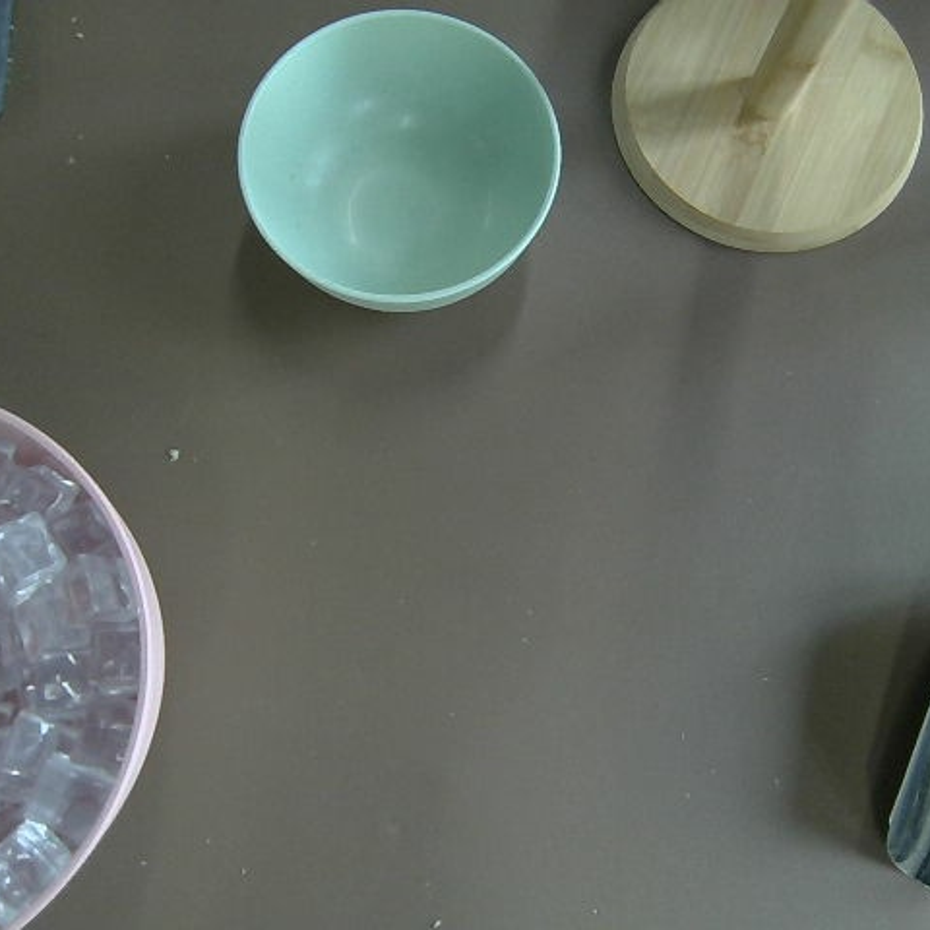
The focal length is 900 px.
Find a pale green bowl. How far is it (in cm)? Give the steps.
Position in the image: (402, 134)
Edges: (282, 58), (517, 254)
Size in the image = sqrt((517 - 282)^2 + (254 - 58)^2) = 306 px
Physical size: about 13.3 cm
Distance from the camera = focal length * physical size / size in the image = 900 * 13.3 / 306 = 39.1 cm
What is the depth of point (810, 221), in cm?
41.8
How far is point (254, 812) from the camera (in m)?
0.373
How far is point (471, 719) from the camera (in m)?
0.382
